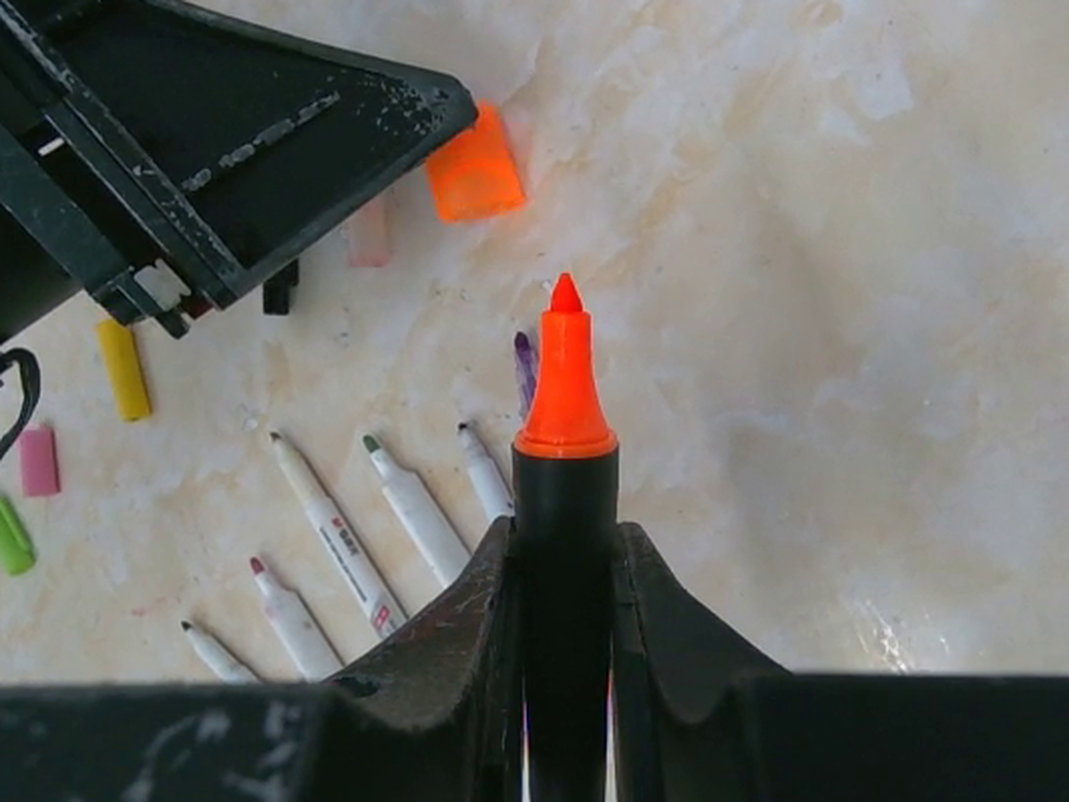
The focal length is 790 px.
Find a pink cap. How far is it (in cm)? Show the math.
Location: (39, 467)
Endpoints: (34, 427), (42, 494)
Size in the image = sqrt((42 - 34)**2 + (494 - 427)**2) = 67 px
Actual size ~ 3.1 cm
Depth = focal length * actual size / size in the image = 790 * 3.1 / 67 = 36.6 cm
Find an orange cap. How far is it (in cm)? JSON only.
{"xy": [475, 185], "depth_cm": 23.4}
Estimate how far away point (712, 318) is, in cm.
21.8
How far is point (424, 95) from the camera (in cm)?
20.0
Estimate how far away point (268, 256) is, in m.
0.182
